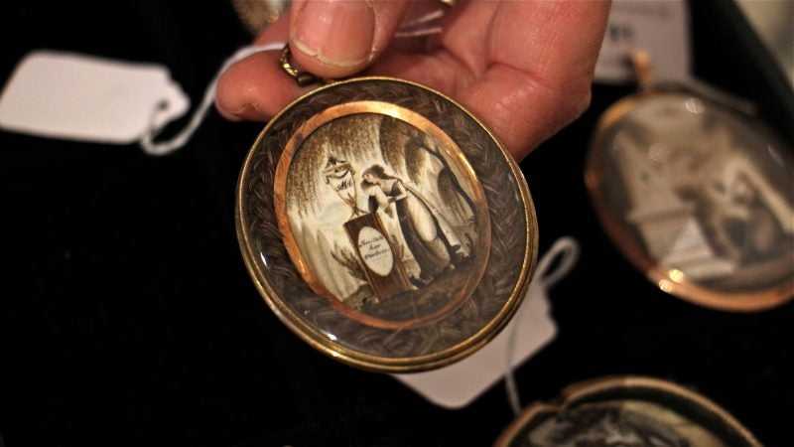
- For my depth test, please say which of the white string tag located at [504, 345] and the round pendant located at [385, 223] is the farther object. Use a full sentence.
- Comparing the white string tag located at [504, 345] with the round pendant located at [385, 223], the object at greater depth is the white string tag.
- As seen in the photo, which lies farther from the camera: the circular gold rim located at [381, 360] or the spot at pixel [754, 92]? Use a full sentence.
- When the circular gold rim located at [381, 360] and the spot at pixel [754, 92] are compared by camera distance, the farther is the spot at pixel [754, 92].
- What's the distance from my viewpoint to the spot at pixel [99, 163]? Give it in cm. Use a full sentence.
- The spot at pixel [99, 163] lies at roughly 27.1 centimeters from the camera.
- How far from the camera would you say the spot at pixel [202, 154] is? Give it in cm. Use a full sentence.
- The distance between the lens and the spot at pixel [202, 154] is 27.7 centimeters.
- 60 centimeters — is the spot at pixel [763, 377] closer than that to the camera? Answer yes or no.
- Yes
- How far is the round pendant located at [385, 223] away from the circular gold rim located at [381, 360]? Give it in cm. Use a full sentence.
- The distance of the round pendant located at [385, 223] from the circular gold rim located at [381, 360] is about 2.9 centimeters.
